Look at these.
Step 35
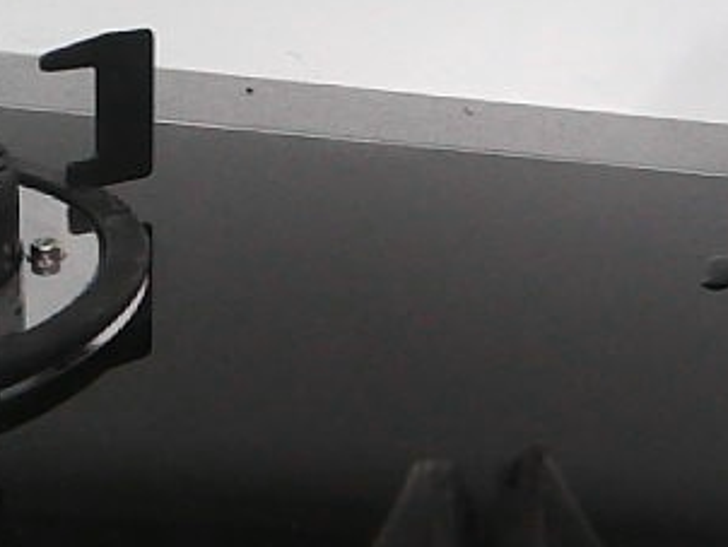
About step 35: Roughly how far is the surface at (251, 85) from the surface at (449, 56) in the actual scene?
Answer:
A straight line from the surface at (251, 85) to the surface at (449, 56) would be 9.3 cm long.
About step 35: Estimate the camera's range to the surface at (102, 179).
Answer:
The camera sees the surface at (102, 179) at a depth of 39.6 cm.
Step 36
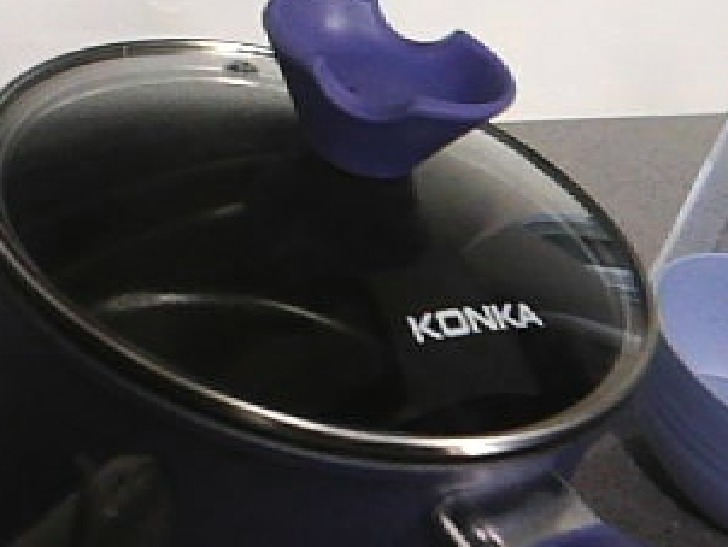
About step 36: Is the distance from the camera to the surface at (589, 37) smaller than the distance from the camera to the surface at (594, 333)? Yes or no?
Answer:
no
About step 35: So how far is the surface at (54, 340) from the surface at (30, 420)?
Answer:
Going straight from the surface at (54, 340) to the surface at (30, 420) covers 2.5 cm.
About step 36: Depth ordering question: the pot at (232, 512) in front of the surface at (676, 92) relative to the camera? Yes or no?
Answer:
yes
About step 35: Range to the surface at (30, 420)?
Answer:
Seen from the camera, the surface at (30, 420) lies at a depth of 29.4 cm.
